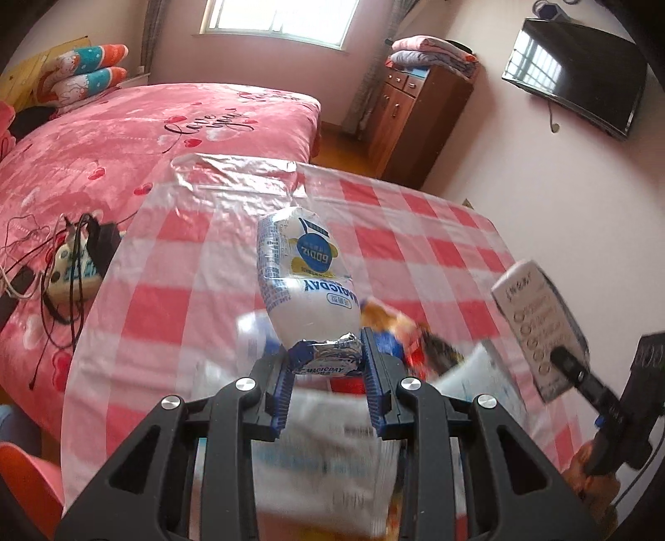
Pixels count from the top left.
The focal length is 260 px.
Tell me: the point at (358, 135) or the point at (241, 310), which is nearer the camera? point at (241, 310)
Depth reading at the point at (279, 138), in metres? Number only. 0.659
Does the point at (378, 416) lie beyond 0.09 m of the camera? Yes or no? No
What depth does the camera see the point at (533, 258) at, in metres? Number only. 0.719
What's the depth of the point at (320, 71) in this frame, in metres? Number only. 1.846
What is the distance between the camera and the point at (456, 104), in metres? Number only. 1.148
